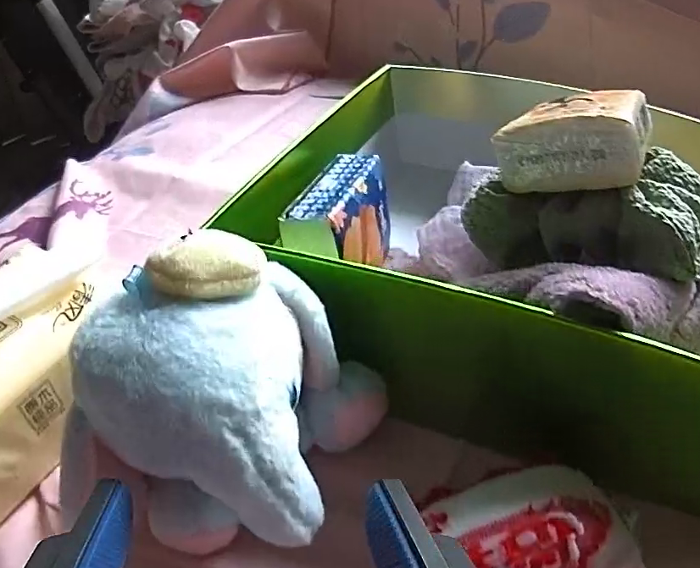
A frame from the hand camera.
Prompt: How far is the spot at (347, 246) from me, looking through this camera, in cm? Round it.
Response: 20

Prompt: Which of these two is further from the camera: the spot at (160, 6), the spot at (575, 371)?
Response: spot at (160, 6)

Prompt: How far apart, point to point, are the spot at (575, 371) and the spot at (308, 515), in cm? Round it.
Response: 9

Prompt: From the camera's point of view, is the spot at (308, 515) more than 30 centimetres away? Return a boolean.
Response: False

Prompt: Can you tell how far the spot at (650, 400) is from the camera, in cm? Round it.
Response: 13

Prompt: Could you estimate how far the spot at (622, 291) is from the camera, in cm? Round it.
Response: 13

Prompt: Depth to the spot at (656, 412), please. (in cm) Round it.
Response: 13

